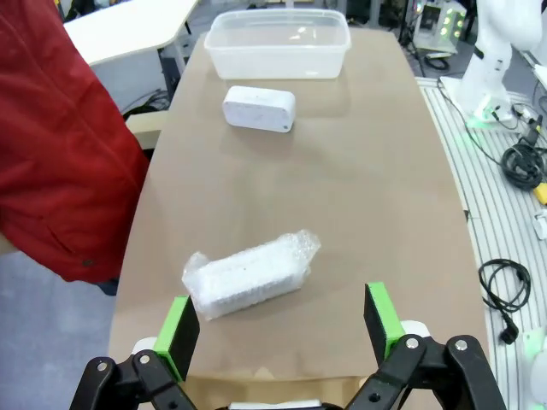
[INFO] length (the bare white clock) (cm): 14.0
